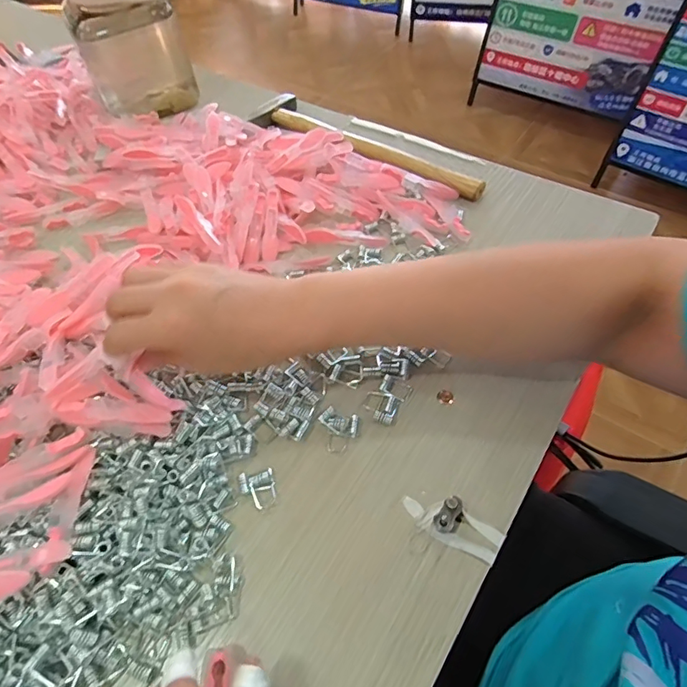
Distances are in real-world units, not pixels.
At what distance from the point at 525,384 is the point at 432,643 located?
178mm

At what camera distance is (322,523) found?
0.991 feet

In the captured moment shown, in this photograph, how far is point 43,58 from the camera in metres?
0.660

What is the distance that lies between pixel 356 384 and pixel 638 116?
1464mm

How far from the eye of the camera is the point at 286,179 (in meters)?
0.457

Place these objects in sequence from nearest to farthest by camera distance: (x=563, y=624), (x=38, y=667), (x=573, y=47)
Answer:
(x=38, y=667), (x=563, y=624), (x=573, y=47)

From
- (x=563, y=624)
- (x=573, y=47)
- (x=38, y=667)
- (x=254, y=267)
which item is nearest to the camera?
(x=38, y=667)

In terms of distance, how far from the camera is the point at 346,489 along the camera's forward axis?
1.023 ft

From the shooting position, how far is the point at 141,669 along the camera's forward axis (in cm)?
25.9

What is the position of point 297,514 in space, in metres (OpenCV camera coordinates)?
(-0.030, 0.110, 0.306)

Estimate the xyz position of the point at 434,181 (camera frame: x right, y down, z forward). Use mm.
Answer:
(85, -152, 443)

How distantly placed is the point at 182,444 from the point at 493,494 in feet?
0.684

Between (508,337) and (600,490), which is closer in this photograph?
(508,337)

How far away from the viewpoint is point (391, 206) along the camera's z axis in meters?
0.433

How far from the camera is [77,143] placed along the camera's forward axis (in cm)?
53.0

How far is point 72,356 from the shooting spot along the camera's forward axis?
34.8 cm

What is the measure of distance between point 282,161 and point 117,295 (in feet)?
0.783

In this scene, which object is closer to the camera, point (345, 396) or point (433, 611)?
point (433, 611)

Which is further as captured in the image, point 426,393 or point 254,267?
point 254,267

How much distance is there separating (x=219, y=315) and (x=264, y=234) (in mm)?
168

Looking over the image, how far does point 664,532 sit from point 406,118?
161.4 cm

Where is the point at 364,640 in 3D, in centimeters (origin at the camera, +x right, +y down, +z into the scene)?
(1.2, 16.8, 26.7)

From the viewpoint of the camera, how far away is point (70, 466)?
30.6cm
